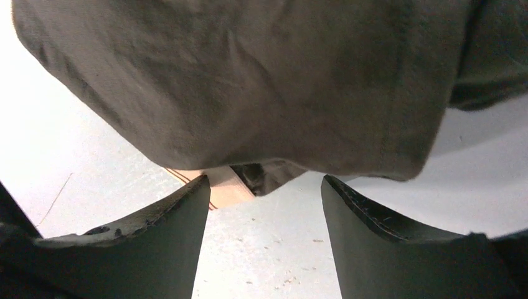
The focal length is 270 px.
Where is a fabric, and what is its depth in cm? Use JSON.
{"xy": [249, 81], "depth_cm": 10.8}
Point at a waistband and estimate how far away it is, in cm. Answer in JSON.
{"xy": [226, 187], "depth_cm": 15.7}
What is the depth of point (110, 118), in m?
0.12
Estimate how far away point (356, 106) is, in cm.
9.9
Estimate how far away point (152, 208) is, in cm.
9.6
